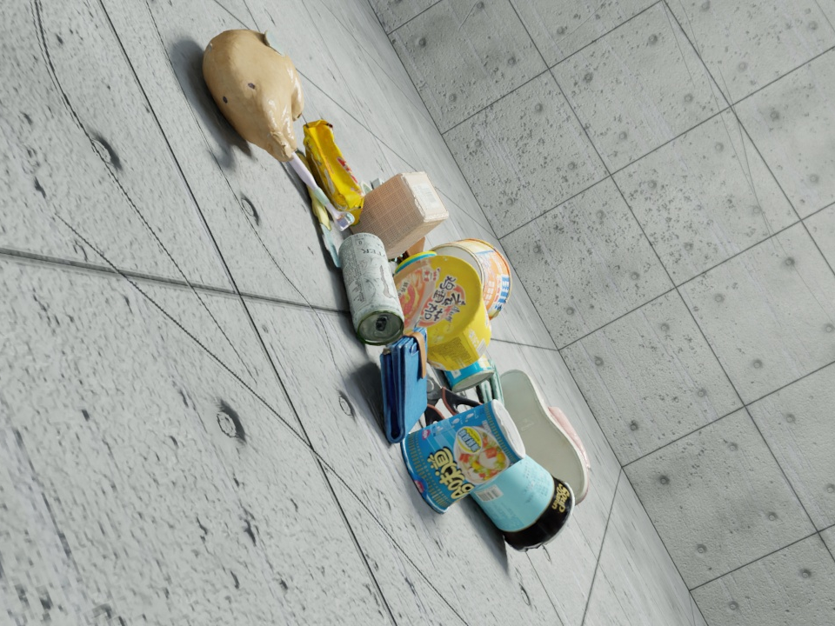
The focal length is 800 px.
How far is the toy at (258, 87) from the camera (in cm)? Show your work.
Edges: (210, 41), (295, 155)
True size across the line of sight ~ 15.7 cm
Size in pixels = sqrt((295 - 210)**2 + (155 - 41)**2) = 142 px
Depth = focal length * true size / size in pixels = 800 * 15.7 / 142 = 88.5 cm
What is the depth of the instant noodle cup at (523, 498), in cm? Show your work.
Edges: (502, 472), (554, 538)
True size across the line of sight ~ 10.5 cm
Size in pixels = sqrt((554 - 502)**2 + (538 - 472)**2) = 84 px
Depth = focal length * true size / size in pixels = 800 * 10.5 / 84 = 100.0 cm
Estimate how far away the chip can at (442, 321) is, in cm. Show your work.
Edges: (446, 255), (446, 377)
True size across the line of sight ~ 18.4 cm
Size in pixels = 377 - 255 = 122 px
Depth = focal length * true size / size in pixels = 800 * 18.4 / 122 = 120.7 cm
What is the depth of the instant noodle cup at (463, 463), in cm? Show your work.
Edges: (413, 481), (515, 424)
True size across the line of sight ~ 12.6 cm
Size in pixels = sqrt((515 - 413)**2 + (481 - 424)**2) = 117 px
Depth = focal length * true size / size in pixels = 800 * 12.6 / 117 = 86.2 cm
